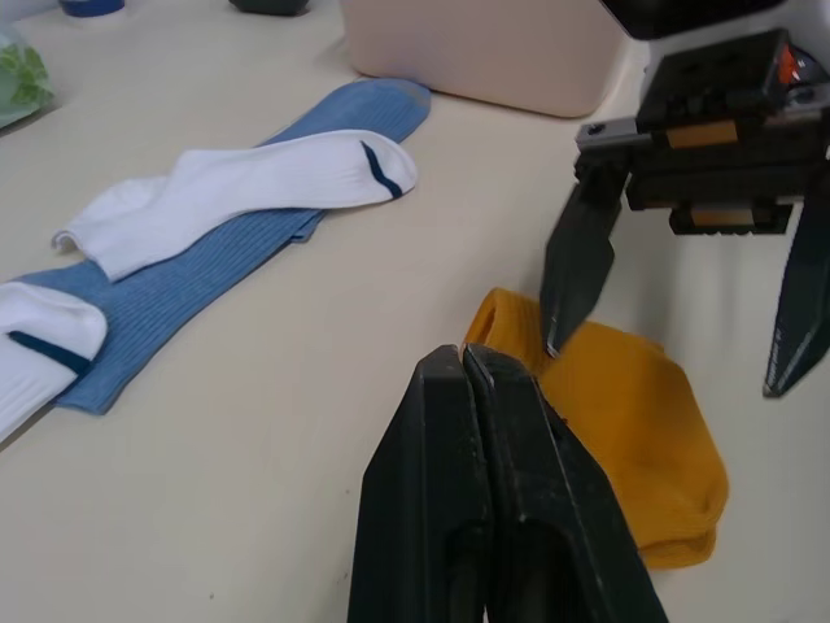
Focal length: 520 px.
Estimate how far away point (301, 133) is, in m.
0.355
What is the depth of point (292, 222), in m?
0.292
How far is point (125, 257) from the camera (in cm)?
26.8
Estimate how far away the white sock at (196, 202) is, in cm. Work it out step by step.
Physical size ≈ 21.0 cm
Opposite edges: (53, 244), (396, 144)
Size in the image = √((396 - 53)² + (244 - 144)²) = 357 px
Depth = focal length × physical size / size in the image = 520 × 21.0 / 357 = 30.6 cm
